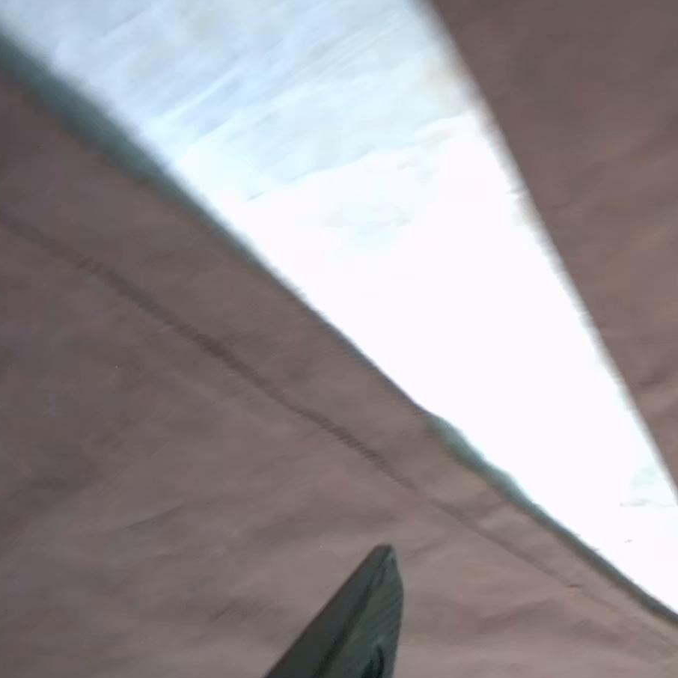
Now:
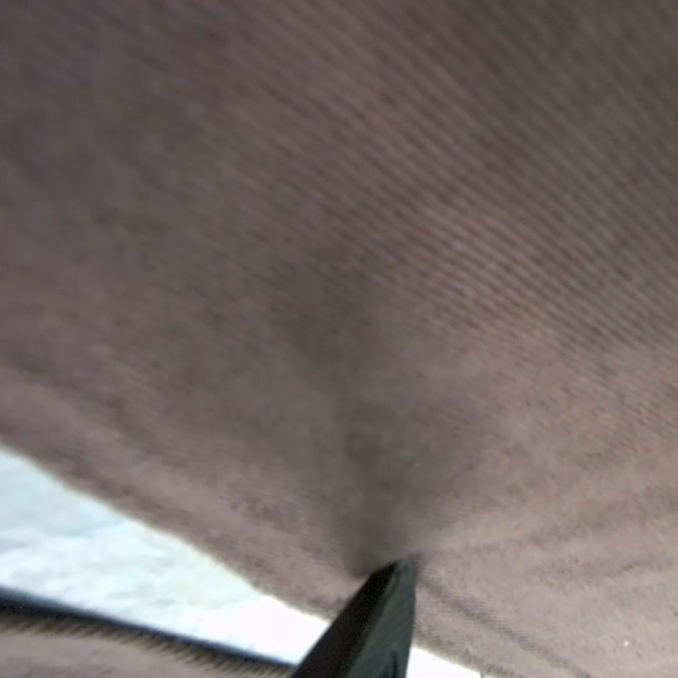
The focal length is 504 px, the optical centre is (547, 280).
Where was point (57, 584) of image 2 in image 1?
[250, 224]
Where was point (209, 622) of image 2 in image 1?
[330, 281]
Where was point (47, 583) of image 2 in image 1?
[246, 221]
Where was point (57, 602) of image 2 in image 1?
[246, 248]
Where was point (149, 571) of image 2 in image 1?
[303, 210]
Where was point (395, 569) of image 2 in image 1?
on the gripper
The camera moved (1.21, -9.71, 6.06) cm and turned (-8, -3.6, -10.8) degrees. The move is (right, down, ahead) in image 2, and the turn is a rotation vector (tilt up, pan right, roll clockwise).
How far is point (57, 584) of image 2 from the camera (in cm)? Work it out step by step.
Same point in image 1: (250, 224)
Lens distortion: small, but non-square pixels can throw off triangulation
Depth ≈ 8.4 cm
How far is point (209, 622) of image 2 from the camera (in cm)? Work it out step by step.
Same point in image 1: (330, 281)
Lens distortion: small, but non-square pixels can throw off triangulation
Depth ≈ 10.0 cm
